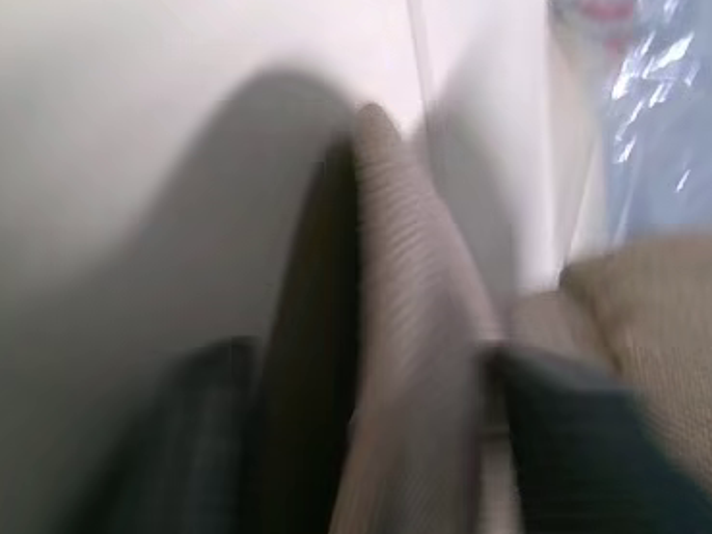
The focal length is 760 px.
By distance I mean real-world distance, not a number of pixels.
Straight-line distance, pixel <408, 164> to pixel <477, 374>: 34 millimetres.
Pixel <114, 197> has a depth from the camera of 81 millimetres.
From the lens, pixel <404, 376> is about 86 millimetres away.
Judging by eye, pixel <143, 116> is 85 millimetres from the camera.
